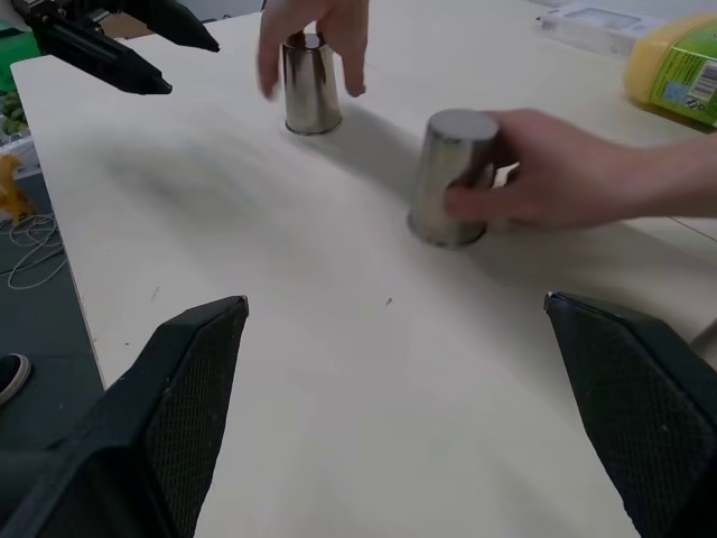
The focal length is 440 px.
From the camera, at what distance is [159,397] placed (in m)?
0.061

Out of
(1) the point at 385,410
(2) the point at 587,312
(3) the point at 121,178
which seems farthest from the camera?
(3) the point at 121,178

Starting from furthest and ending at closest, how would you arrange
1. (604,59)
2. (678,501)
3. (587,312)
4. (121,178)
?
(604,59)
(121,178)
(587,312)
(678,501)

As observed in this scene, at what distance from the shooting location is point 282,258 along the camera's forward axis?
12.03 inches

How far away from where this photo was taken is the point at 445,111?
0.953 feet

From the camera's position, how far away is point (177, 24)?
31.6 centimetres

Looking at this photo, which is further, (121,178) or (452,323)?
(121,178)

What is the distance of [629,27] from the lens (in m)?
0.568

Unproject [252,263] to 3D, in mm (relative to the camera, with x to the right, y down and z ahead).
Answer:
(-68, -3, 303)

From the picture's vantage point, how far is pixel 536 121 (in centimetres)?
26.8

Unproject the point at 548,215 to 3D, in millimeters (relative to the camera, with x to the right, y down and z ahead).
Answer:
(116, -31, 261)

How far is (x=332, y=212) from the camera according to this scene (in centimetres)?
34.2

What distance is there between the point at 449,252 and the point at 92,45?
25.6 centimetres

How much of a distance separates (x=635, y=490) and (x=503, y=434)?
15.3 centimetres

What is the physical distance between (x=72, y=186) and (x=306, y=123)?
8.45 inches

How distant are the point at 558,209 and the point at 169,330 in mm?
238

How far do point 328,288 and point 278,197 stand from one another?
0.363 feet

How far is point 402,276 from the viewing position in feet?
0.957

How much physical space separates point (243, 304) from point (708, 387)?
3.36 inches

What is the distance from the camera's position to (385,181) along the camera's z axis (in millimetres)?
372

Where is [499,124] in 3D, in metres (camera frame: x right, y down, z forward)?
(0.092, -0.090, 0.276)

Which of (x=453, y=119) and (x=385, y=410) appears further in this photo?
(x=453, y=119)

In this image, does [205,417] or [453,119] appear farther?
[453,119]
